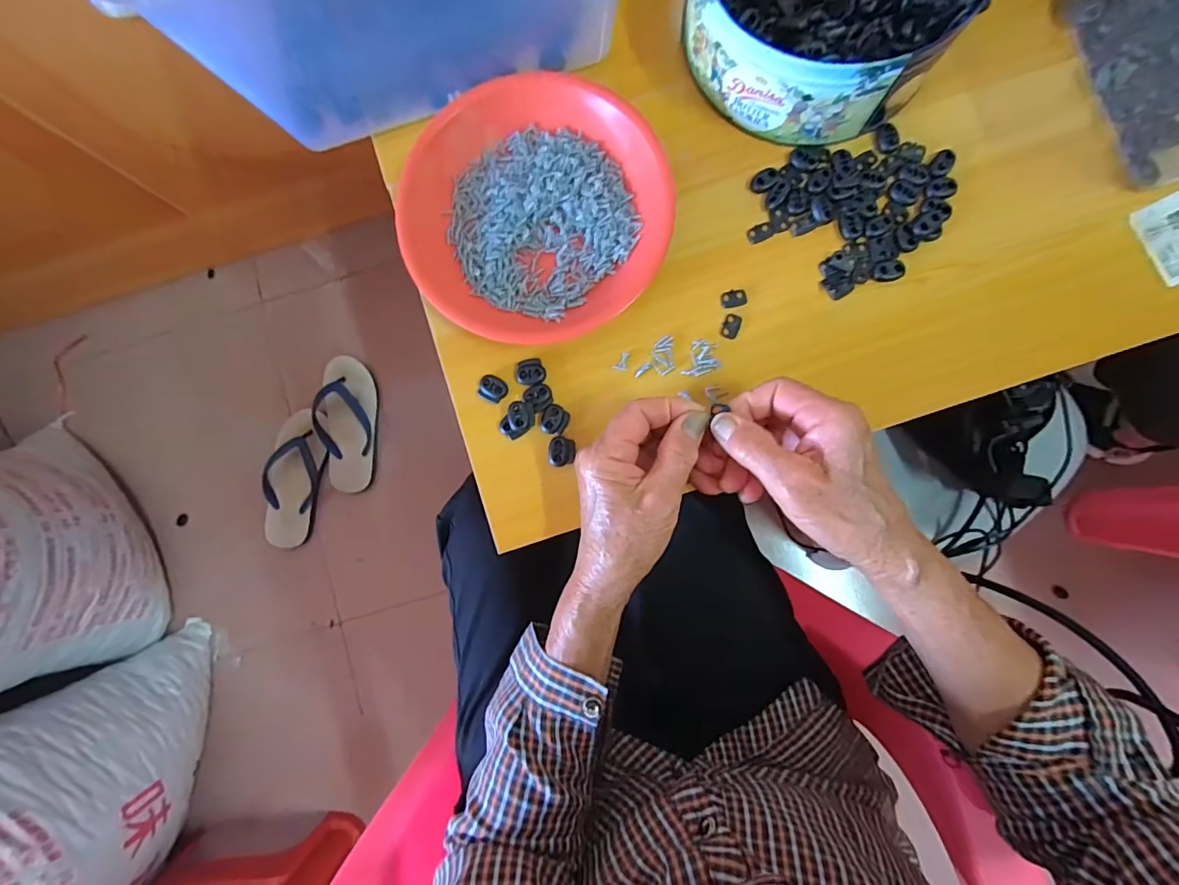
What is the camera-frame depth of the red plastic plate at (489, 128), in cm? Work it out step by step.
Opposite edges: (394, 208), (675, 208)
Real span parallel to the image plane ~ 20.9 cm
Span in pixels = 675 - 394 = 281 px
Focal length ~ 500 px
Depth = focal length * real span / span in pixels = 500 * 20.9 / 281 = 37.2 cm
